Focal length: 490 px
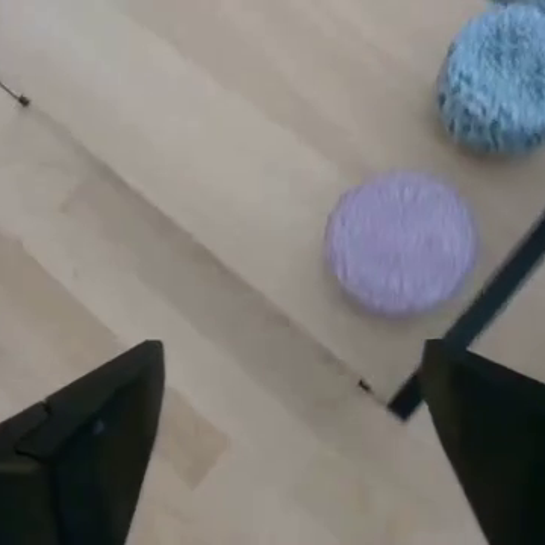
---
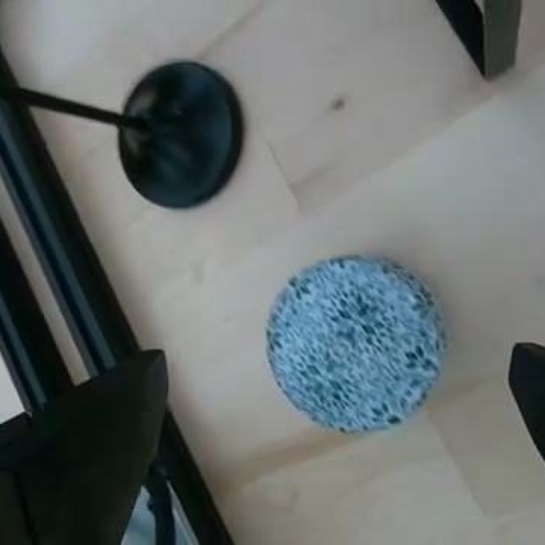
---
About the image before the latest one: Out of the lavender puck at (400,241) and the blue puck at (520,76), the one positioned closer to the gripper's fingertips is the lavender puck.
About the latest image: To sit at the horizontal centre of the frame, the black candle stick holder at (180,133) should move right.
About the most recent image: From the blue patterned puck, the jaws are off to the left as seen in the photo.
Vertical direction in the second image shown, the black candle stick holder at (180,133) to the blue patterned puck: down.
